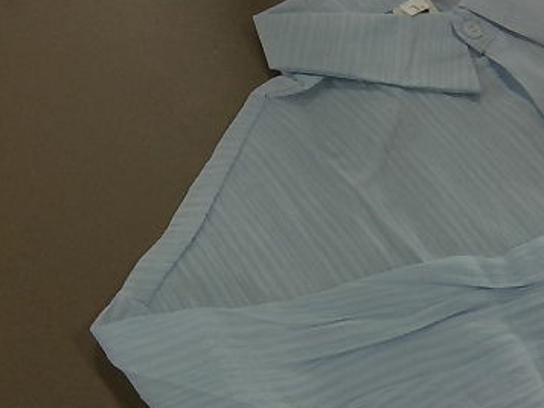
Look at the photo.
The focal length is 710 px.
**what is distance of the spot at 5,388 to the camera
Report lengths in inches.**
12.8in.

**What distance separates the spot at 282,381 from the camera? Report lengths in inches.**
12.9in.

**What depth does the camera see the spot at 218,294 at? Report lengths in inches.**
13.7in.

**How far does the spot at 185,102 lie from the point of view of this shot? Report lengths in inches.**
15.8in.

**How far are the spot at 279,160 and the spot at 185,102 from each other? Report lengths in inches.**
2.6in.

**How far away does the spot at 279,160 sit from the point where this was shot? Report lengths in inches.**
15.1in.

**Tell me how far into the scene the spot at 221,151 sits, measured from the camera. Report lengths in inches.**
15.2in.

